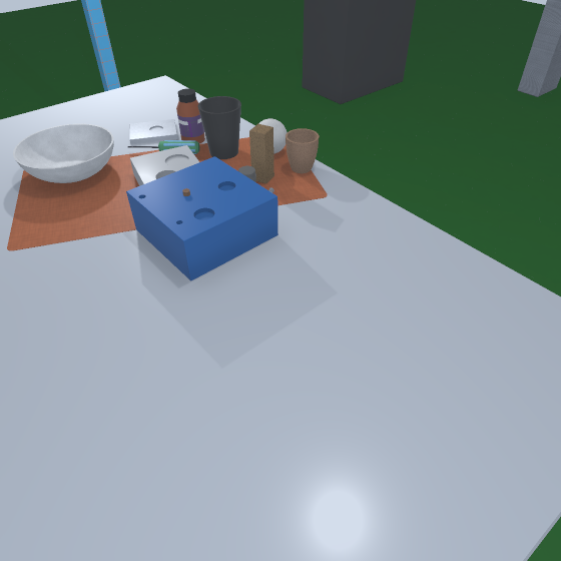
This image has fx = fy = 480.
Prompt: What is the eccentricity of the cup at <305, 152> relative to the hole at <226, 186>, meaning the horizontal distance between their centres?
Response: 19.0 cm

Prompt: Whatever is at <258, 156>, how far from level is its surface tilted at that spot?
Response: 90°

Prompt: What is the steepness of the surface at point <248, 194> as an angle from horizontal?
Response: 0°

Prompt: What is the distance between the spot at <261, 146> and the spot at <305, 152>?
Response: 7.3 cm

